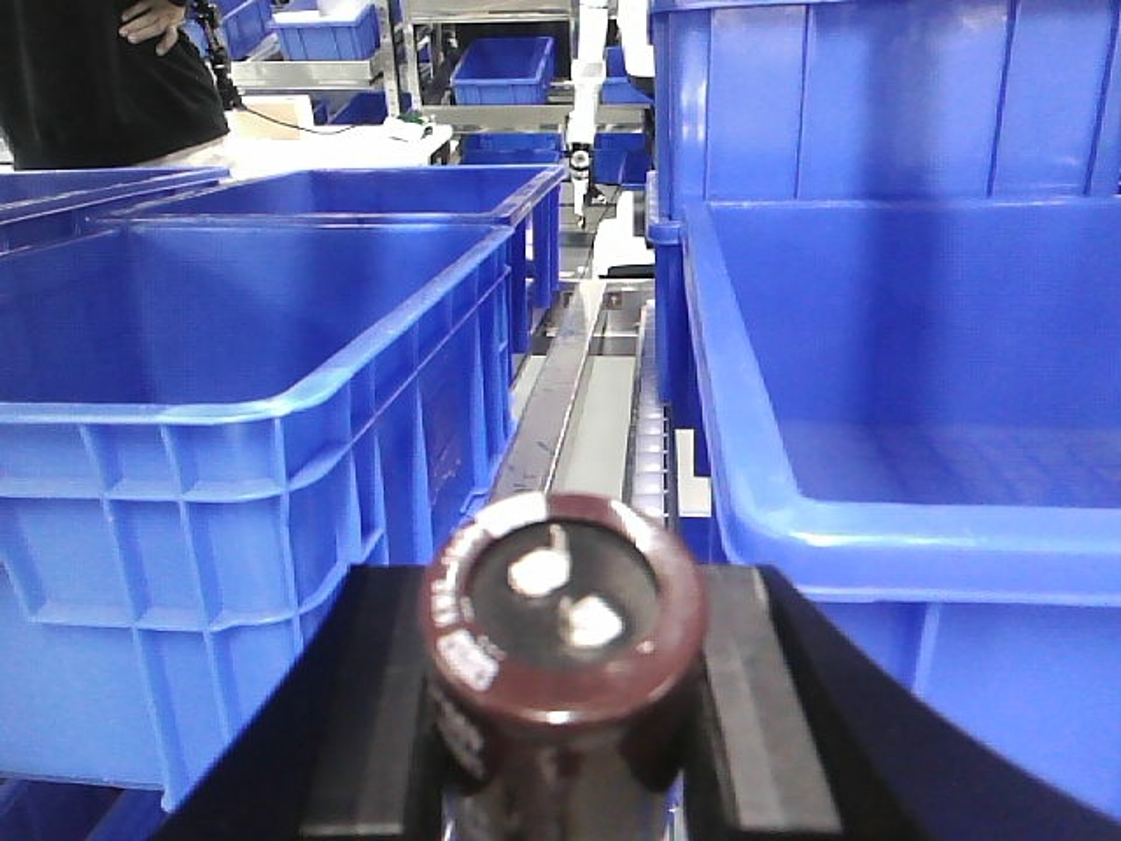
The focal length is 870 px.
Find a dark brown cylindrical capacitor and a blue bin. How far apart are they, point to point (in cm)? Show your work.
Dark brown cylindrical capacitor: at (566, 608), depth: about 8.7 cm
Blue bin: at (263, 407), depth: about 26.5 cm
Difference across the image: about 9.2 cm
Depth difference = 26.5 - 8.7 = 17.8 cm
Total distance = sqrt(difference across the image^2 + depth difference^2) = sqrt(9.2^2 + 17.8^2) = 20.0 cm
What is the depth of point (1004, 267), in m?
0.582
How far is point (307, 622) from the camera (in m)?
0.303
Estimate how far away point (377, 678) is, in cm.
8.7
